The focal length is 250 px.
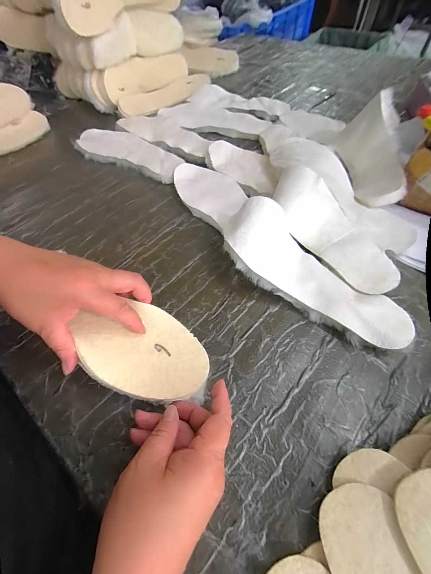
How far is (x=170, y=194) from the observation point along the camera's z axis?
45.0 cm

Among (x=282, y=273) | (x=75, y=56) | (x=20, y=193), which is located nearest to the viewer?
(x=282, y=273)

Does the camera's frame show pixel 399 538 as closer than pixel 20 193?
Yes

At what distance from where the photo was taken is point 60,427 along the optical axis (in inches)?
9.44

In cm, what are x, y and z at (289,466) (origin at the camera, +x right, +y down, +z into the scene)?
(6.5, 15.8, 21.6)

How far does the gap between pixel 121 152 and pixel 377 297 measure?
0.521 meters

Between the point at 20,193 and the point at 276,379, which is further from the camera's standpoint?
the point at 20,193

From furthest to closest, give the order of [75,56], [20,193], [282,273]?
[75,56], [20,193], [282,273]

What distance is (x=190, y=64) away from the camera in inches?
29.58

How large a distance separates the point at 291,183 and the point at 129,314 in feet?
0.923

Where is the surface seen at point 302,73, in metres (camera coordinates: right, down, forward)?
(0.254, -0.624, 0.716)

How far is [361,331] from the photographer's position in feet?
0.868

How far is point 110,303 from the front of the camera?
0.236 meters

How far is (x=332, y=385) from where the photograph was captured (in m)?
0.251

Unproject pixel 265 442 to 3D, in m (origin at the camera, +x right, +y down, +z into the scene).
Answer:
(0.047, 0.145, 0.228)

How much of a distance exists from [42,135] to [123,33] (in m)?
0.305

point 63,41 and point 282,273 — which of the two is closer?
point 282,273

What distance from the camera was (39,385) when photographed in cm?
26.3

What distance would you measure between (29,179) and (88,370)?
473 mm

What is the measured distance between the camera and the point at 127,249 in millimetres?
380

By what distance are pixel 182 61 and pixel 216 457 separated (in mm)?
893

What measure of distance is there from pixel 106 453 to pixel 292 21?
171.9 cm

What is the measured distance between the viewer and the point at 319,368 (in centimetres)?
26.3
